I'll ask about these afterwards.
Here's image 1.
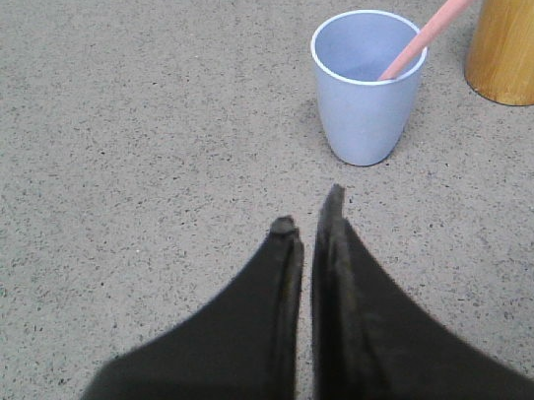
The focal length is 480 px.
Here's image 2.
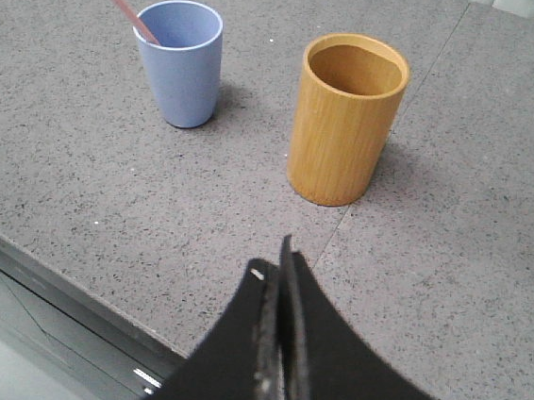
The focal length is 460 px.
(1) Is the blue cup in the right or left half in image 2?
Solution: left
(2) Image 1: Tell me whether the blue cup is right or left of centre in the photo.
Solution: right
